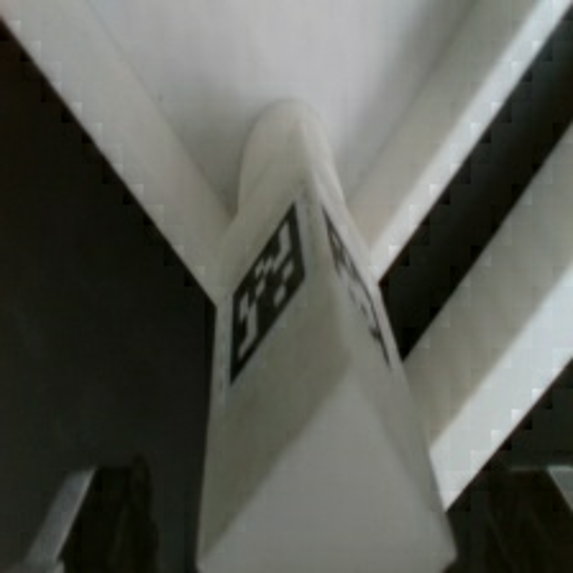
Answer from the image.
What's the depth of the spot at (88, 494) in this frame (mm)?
74 mm.

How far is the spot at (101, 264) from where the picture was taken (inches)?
5.9 in.

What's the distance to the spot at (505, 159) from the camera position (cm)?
15.2 cm.

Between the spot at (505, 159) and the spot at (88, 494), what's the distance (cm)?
14.8 cm.

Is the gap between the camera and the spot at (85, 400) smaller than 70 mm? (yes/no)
No.

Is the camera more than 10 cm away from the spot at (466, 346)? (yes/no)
Yes.

